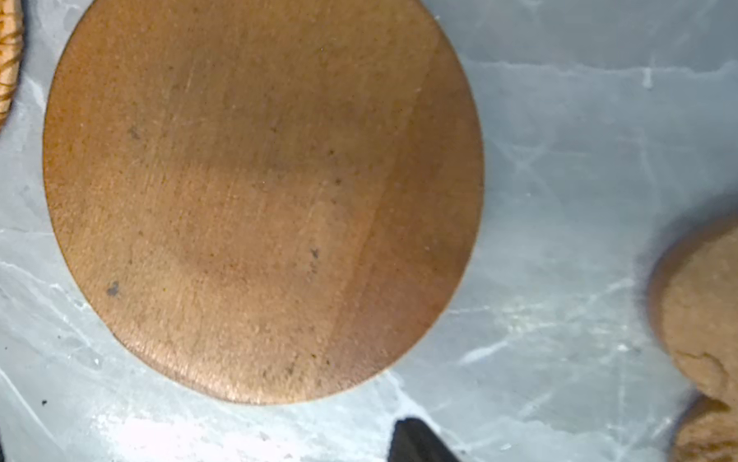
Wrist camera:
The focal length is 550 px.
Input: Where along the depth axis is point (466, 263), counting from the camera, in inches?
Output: 5.3
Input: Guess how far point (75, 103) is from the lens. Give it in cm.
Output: 12.8
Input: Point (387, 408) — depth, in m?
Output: 0.158
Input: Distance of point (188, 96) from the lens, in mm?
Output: 127
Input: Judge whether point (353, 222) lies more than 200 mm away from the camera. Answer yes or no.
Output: No
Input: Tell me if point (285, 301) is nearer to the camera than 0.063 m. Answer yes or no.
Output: No
